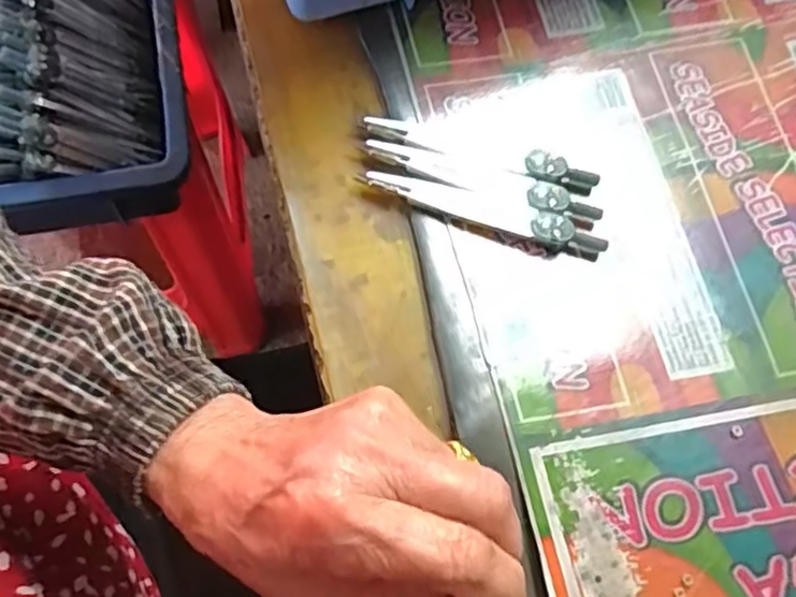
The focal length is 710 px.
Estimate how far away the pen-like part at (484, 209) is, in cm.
31.7
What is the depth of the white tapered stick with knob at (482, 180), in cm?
32.1
